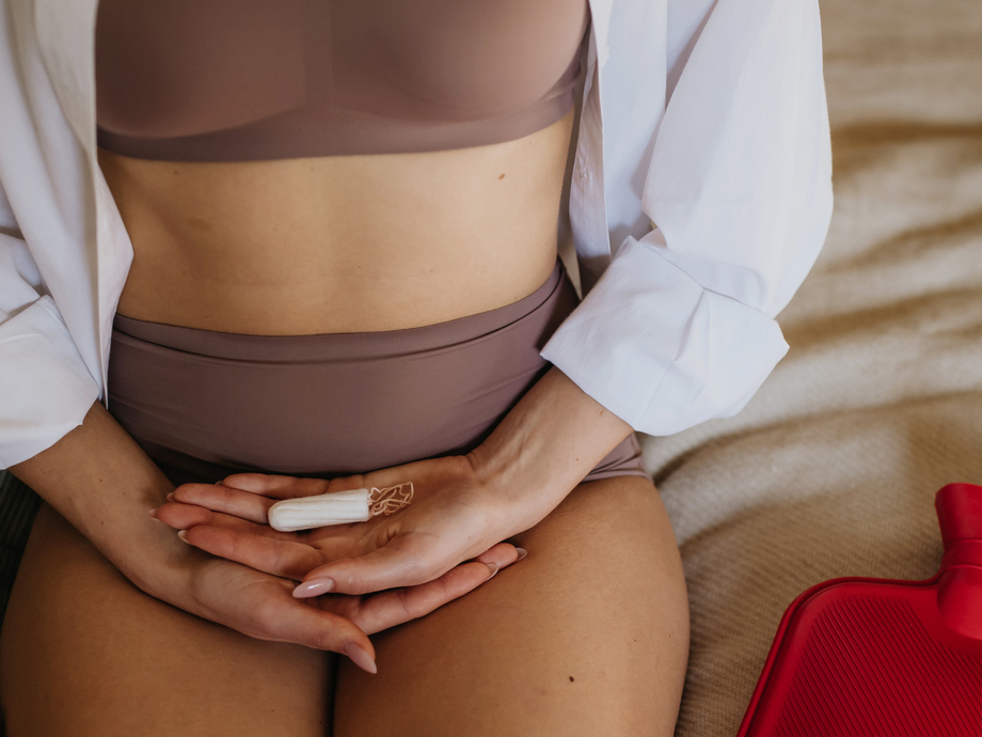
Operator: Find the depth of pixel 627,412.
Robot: About 24.7 in
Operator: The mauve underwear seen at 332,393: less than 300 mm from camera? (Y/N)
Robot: N
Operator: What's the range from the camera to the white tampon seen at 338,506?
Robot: About 23.5 in
